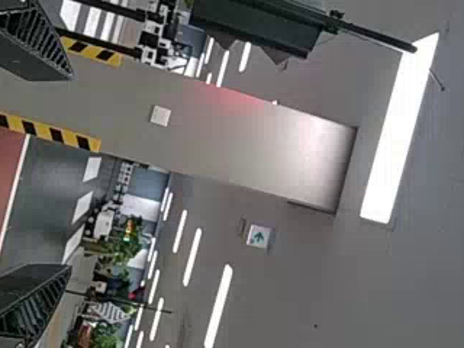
### Check the length of the ceiling panel at [399, 137].
About 120 cm

### Estimate the distance that separates the pillar at [171, 126] and the ceiling panel at [399, 137].
About 148 cm

